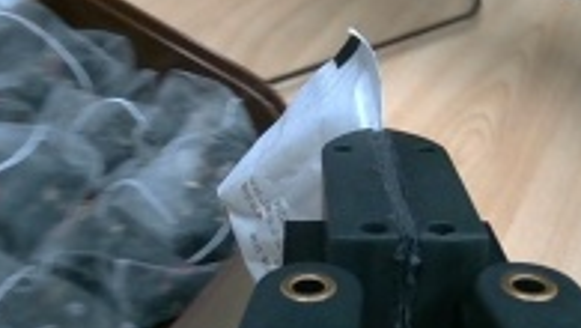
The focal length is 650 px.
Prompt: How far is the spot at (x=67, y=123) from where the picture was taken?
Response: It's 8.1 inches away.

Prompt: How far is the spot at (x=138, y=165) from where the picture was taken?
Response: It's 7.9 inches away.

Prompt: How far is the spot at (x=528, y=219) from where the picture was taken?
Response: It's 11.5 inches away.

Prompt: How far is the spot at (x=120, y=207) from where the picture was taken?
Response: It's 7.3 inches away.

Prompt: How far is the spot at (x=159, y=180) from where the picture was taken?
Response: It's 7.8 inches away.

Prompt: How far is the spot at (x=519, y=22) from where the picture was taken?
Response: It's 16.1 inches away.

